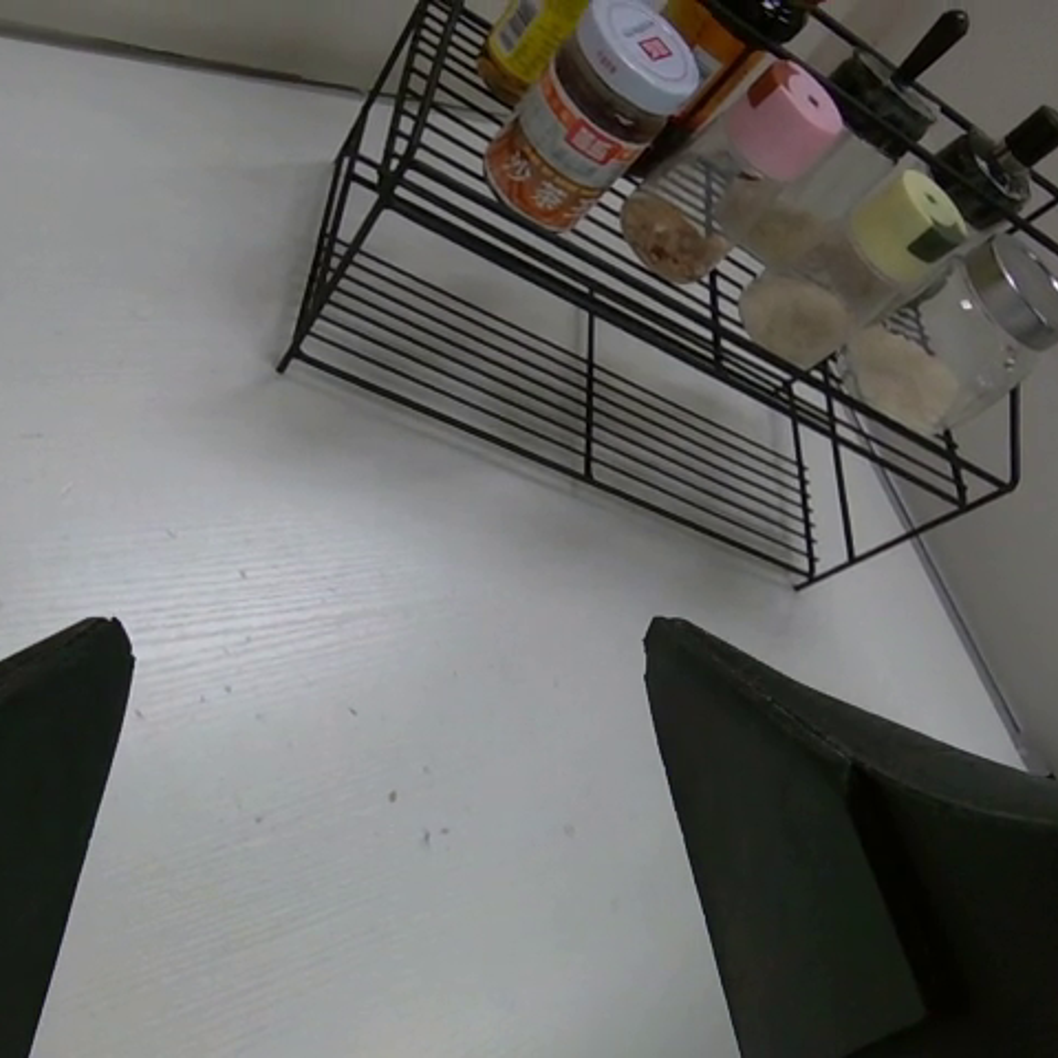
Q: Which is further into the scene, the rack or the pink-capped bottle?
A) the rack
B) the pink-capped bottle
A: A)
Q: Set the gripper width for the pink-capped bottle: how wide is it?
A) 50.5 cm
B) 23.7 cm
C) 5.2 cm
D) 11.1 cm
A: C)
